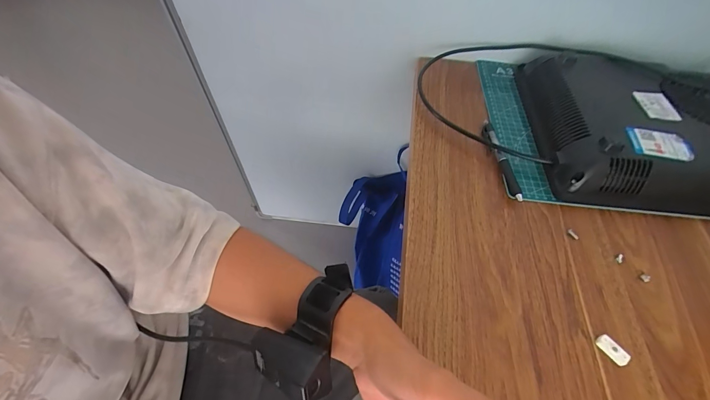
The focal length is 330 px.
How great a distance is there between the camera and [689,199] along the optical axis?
1.259ft

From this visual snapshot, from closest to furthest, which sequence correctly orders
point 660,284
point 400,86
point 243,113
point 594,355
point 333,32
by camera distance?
point 594,355
point 660,284
point 333,32
point 400,86
point 243,113

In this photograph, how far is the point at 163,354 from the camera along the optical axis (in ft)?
1.227

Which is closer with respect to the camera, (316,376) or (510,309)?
(316,376)

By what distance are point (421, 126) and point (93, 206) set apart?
373mm

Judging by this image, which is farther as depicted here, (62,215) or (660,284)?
(660,284)

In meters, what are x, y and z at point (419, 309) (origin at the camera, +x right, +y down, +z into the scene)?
(0.061, 0.103, 0.307)

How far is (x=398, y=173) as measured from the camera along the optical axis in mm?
877

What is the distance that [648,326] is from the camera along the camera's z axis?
12.18 inches

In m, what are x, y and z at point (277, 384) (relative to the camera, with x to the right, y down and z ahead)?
(-0.056, 0.135, 0.238)

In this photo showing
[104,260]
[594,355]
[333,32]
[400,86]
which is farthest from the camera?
[400,86]

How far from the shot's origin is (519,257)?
13.55 inches

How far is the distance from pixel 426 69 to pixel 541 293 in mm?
357

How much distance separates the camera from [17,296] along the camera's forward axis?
0.677ft

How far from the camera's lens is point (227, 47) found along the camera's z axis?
70.8cm

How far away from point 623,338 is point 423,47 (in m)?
0.478

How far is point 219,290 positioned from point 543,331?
303mm

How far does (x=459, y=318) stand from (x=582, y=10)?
64.2cm

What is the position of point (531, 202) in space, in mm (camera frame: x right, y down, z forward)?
(210, 3, 389)

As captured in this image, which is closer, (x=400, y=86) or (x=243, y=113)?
(x=400, y=86)

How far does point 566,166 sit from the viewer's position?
0.393 metres

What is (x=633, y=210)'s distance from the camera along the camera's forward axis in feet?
1.293

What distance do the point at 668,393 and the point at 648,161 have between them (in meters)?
0.238
